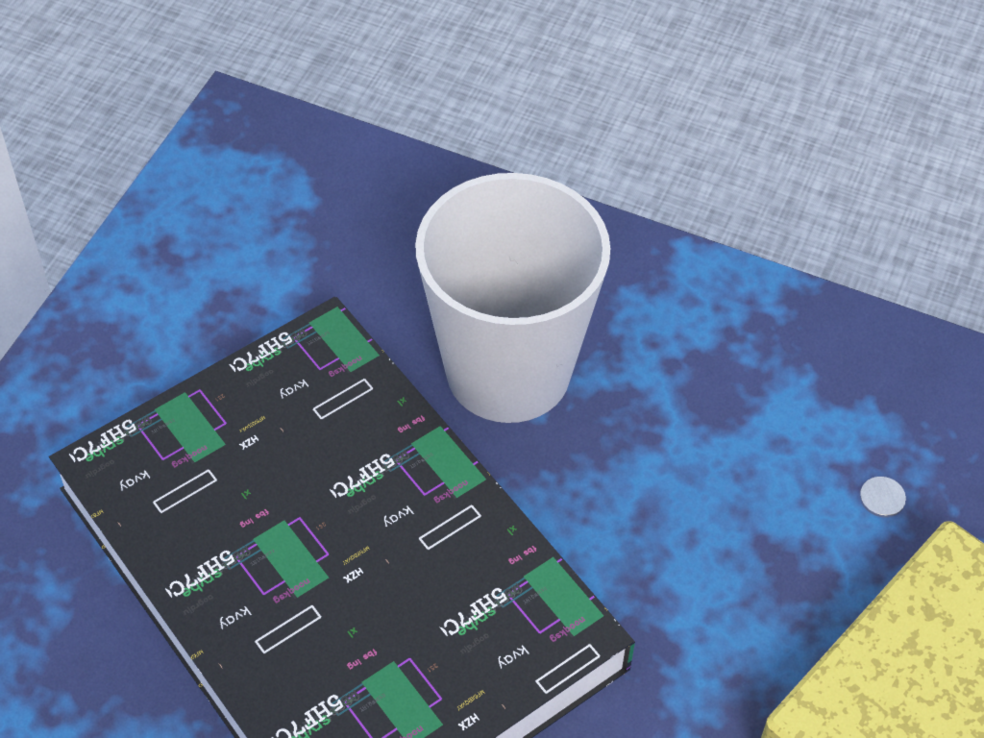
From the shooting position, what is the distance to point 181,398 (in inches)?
27.89

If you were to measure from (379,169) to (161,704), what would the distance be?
10.65 inches

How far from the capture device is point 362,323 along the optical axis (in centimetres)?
76.1

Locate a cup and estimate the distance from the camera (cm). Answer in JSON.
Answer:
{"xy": [511, 273], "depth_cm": 73.7}

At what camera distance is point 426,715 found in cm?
63.2

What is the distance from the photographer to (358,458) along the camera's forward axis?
27.29 inches

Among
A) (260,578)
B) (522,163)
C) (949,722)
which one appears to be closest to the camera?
(949,722)

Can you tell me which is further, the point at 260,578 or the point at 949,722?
the point at 260,578

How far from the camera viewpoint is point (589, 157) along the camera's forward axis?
1675 mm

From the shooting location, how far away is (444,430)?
27.62 inches

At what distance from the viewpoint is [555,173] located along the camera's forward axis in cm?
166.3

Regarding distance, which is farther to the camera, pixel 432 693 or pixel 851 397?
pixel 851 397

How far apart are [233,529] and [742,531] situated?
19.7 cm

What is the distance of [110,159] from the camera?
1.665 m

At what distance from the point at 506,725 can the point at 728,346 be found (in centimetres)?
20.7

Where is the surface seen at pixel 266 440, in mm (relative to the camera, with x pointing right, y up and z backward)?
(-87, -28, -697)

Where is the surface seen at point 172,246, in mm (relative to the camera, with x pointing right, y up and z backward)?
(-139, 53, -784)

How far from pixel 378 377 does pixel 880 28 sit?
119.6 cm
